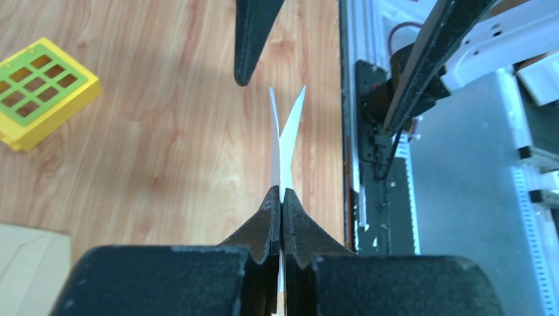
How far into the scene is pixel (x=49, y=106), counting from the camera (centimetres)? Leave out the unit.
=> 27.0
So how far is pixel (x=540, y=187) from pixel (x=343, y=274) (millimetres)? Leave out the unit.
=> 920
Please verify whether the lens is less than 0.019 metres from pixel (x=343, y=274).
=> No.
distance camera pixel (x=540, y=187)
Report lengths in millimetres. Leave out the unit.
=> 700
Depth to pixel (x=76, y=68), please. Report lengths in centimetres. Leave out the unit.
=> 29.2
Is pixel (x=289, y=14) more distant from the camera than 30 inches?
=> No.
